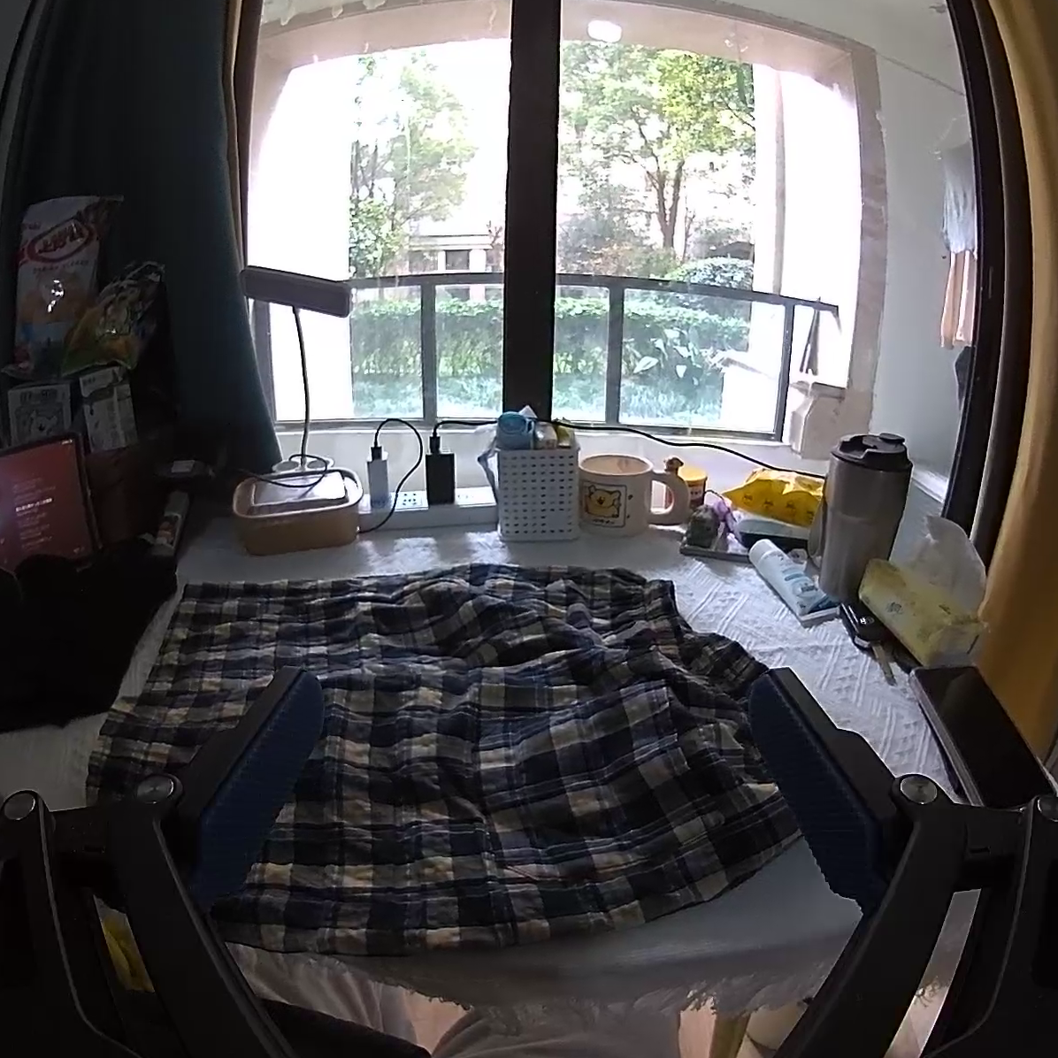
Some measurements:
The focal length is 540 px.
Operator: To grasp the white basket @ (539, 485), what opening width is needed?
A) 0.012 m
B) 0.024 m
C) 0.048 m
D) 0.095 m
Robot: D
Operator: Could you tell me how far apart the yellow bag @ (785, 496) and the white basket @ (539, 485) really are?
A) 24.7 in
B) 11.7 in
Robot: B
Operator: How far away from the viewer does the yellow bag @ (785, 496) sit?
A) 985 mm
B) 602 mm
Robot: B
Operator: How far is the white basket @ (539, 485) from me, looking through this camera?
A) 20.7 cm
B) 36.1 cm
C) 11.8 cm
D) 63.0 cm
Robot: D
